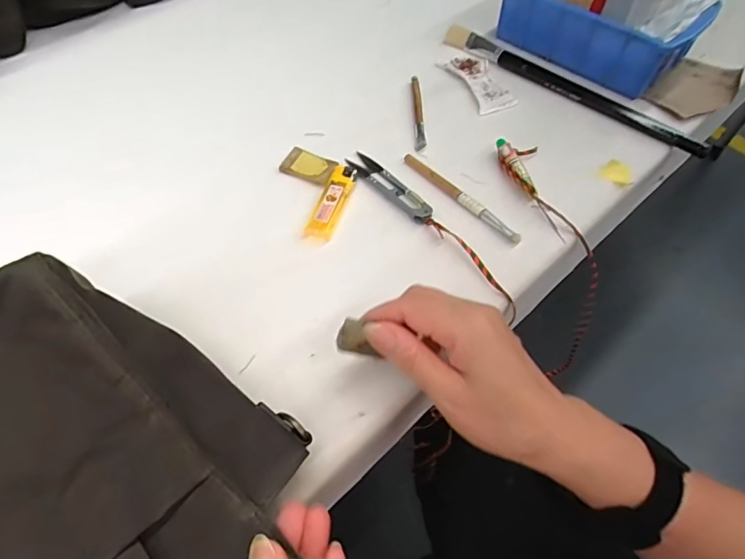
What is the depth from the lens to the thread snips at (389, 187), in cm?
41.4
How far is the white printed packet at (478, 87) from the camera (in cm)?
50.7
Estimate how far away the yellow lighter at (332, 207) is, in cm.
40.0
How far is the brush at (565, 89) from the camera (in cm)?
49.8
